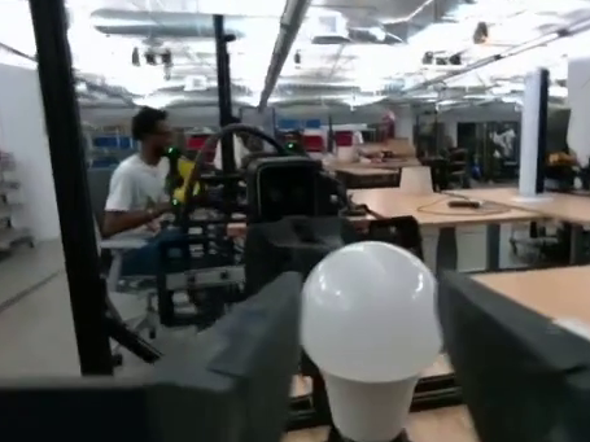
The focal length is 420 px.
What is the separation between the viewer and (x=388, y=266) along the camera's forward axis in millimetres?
154

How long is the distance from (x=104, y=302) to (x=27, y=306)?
3257mm

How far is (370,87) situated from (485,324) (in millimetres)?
5229

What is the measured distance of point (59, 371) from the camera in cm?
230.3

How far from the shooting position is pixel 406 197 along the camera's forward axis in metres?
2.60

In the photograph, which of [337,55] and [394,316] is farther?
[337,55]

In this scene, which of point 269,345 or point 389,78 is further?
point 389,78

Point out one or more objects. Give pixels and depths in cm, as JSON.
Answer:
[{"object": "bulb", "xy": [371, 315], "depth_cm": 14.7}, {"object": "person", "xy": [143, 187], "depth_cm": 209.9}]

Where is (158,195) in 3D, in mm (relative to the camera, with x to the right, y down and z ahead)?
(-671, -129, 2140)

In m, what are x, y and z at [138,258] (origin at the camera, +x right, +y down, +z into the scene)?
(-0.790, 0.191, 2.189)

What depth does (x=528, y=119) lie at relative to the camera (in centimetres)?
262.3

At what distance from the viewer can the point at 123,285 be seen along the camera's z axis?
227.4 centimetres

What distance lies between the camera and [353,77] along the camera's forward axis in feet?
16.18

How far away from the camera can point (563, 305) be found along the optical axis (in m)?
0.95

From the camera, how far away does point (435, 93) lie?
498.5 cm

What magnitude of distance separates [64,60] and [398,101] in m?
4.87

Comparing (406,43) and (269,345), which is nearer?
(269,345)

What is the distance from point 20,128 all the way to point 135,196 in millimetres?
3613
